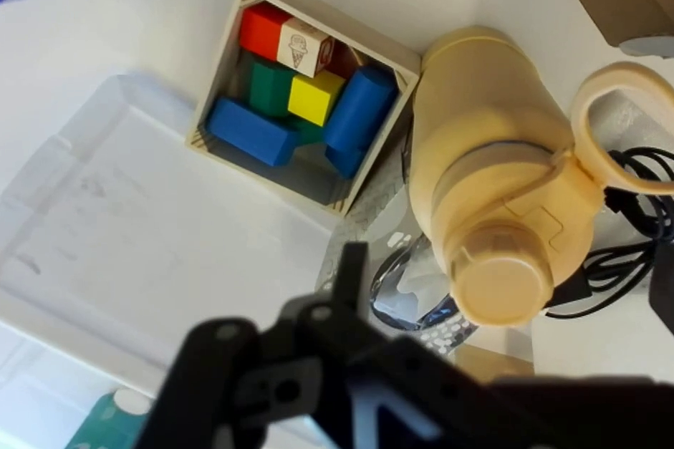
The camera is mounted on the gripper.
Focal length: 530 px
Input: How wide is the round lid seen at [503, 285] where the fingers would close on it? Use a full sentence.
Output: In reality, the round lid seen at [503, 285] is 1.5 inches wide.
Input: Hey, which is nearer the camera, the handle seen at [630, 79] or the round lid seen at [503, 285]? Use a full sentence.
Output: Of the handle seen at [630, 79] and the round lid seen at [503, 285], the shallower in depth is the handle.
Input: What distance separates the round lid seen at [503, 285] from the handle seen at [630, 79]? Use a full sentence.
Output: distance from the round lid seen at [503, 285] to the handle seen at [630, 79] is roughly 3.5 inches
